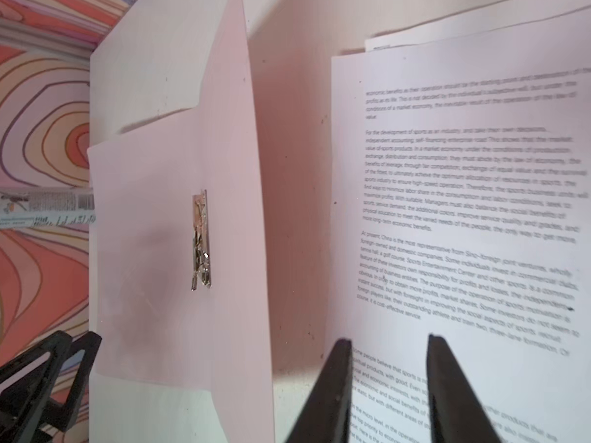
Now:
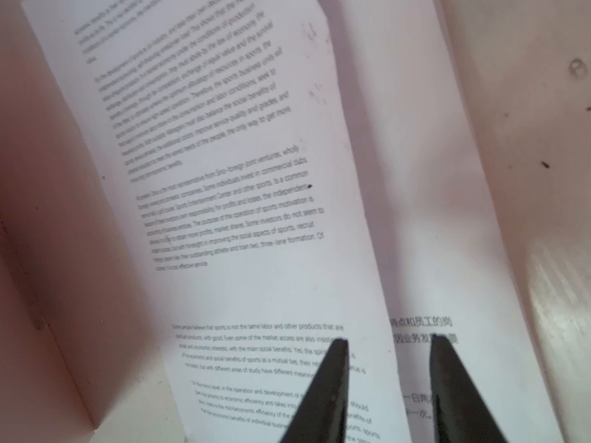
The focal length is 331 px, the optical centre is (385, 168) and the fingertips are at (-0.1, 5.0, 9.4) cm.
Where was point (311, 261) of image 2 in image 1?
[543, 368]
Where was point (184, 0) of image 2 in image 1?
[491, 114]
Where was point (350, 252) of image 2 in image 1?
out of view
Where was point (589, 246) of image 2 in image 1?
out of view
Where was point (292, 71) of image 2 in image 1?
out of view
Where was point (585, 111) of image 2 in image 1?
out of view
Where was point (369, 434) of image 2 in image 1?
out of view
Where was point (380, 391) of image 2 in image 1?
out of view
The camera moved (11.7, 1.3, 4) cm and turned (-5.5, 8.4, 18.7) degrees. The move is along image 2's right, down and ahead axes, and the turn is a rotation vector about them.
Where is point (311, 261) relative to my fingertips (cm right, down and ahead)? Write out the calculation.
In image 1: (543, 368)
Lens distortion: small
Without the rotation = (543, 368) rotated by (5.5, -8.4, -18.7) degrees = (526, 270)
Parallax in x = 526 − 311 = 215 px
Pixels from centre = 526 − 385 = 141 px
Depth = (focal length × move right − pixels from centre × move ahead) ÷ parallax = (331 × 11.7 − 141 × 4) ÷ 215 = (3872.7 − 564) ÷ 215 = 3308.7 ÷ 215 = 15.4 cm
Right of the camera ≈ -3.4 cm
Down from the camera ≈ 4.0 cm
From the fingertips = (right, down, depth) − fingertips = (-3.4, 4.0, 15.4) − (-0.1, 5.0, 9.4) = (-3.3, -1.0, 6.0) cm
Would closing now pinch that exact spot? no
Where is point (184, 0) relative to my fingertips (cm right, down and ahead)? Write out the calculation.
In image 1: (491, 114)
Lens distortion: small
Without the rotation = (491, 114) rotated by (5.5, -8.4, -18.7) degrees = (415, 60)
Parallax in x = 415 − 184 = 231 px
Pixels from centre = 415 − 385 = 30 px
Depth = (focal length × move right − pixels from centre × move ahead) ÷ parallax = (331 × 11.7 − 30 × 4) ÷ 231 = (3872.7 − 120) ÷ 231 = 3752.7 ÷ 231 = 16.2 cm
Right of the camera ≈ -9.8 cm
Down from the camera ≈ -7.8 cm
From the fingertips = (right, down, depth) − fingertips = (-9.8, -7.8, 16.2) − (-0.1, 5.0, 9.4) = (-9.7, -12.8, 6.8) cm
Would closing now pinch that exact spot? no
